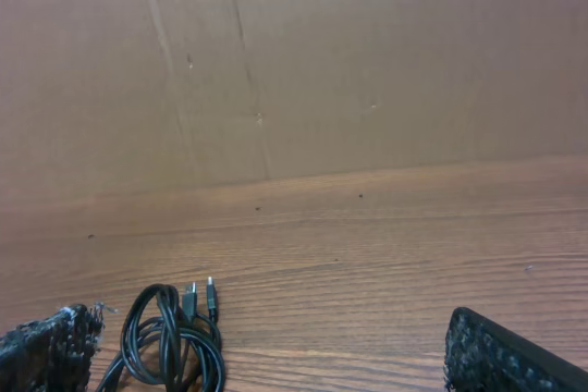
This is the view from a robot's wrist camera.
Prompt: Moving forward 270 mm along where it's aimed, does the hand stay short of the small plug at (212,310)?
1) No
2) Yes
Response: 1

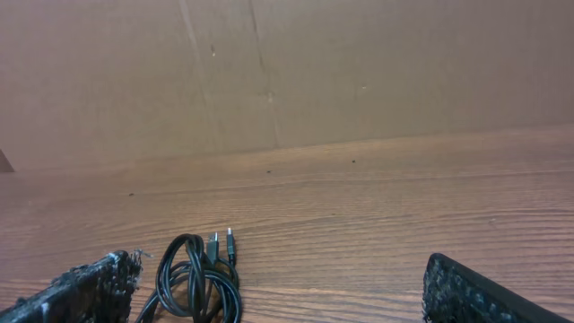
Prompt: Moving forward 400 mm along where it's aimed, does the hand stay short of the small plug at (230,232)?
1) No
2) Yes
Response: 1

